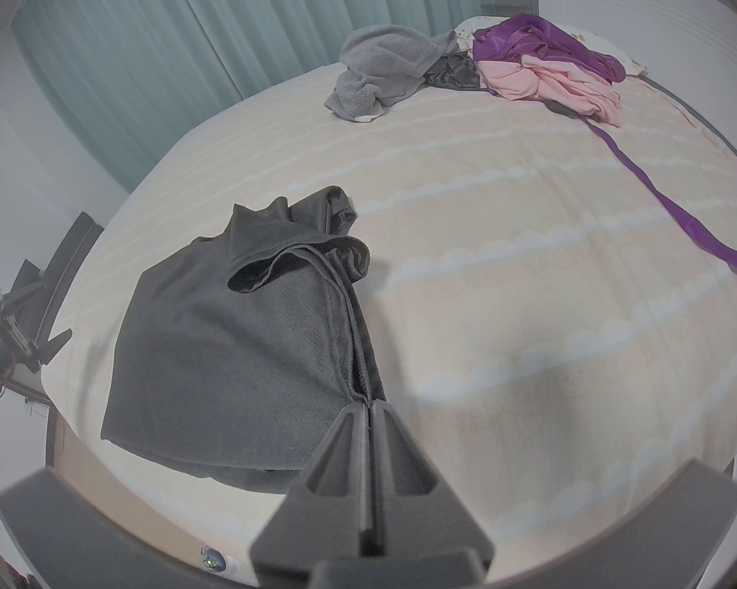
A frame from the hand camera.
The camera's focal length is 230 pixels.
**Checking: how far is the spot at pixel (201, 203) from my camera right now? Reply in plain English.**
Along the camera's viewing axis, the spot at pixel (201, 203) is 12.1 in out.

**Kindly provide the distance between the spot at pixel (301, 220) and the spot at pixel (201, 203). Reply in plain English.**
The spot at pixel (301, 220) and the spot at pixel (201, 203) sit about 10.0 in from each other.

**What's the camera-distance offset of the spot at pixel (301, 220) beyond the spot at pixel (223, 359)? Reply in plain English.**
Seen from the camera, the spot at pixel (301, 220) lies further off than the spot at pixel (223, 359) by about 2.5 in.

**How much distance lies between the spot at pixel (447, 245) and the spot at pixel (223, 359), point to point? Reply in plain English.**
The distance from the spot at pixel (447, 245) to the spot at pixel (223, 359) is 6.6 in.

**Camera distance of the spot at pixel (447, 245)? Reply in plain English.**
The camera's distance to the spot at pixel (447, 245) comes out to 6.2 in.

**how far between the spot at pixel (523, 174) and the spot at pixel (548, 179)
Reply in plain English.**
A straight line from the spot at pixel (523, 174) to the spot at pixel (548, 179) would be 0.9 in long.

**Tell me the distance from the viewpoint to the spot at pixel (548, 179). Reply in plain English.**
The picture puts the spot at pixel (548, 179) at a depth of 6.4 in.

**For this image, determine the depth of the spot at pixel (247, 278). Reply in plain English.**
From the viewpoint of this photo, the spot at pixel (247, 278) is 5.7 in away.

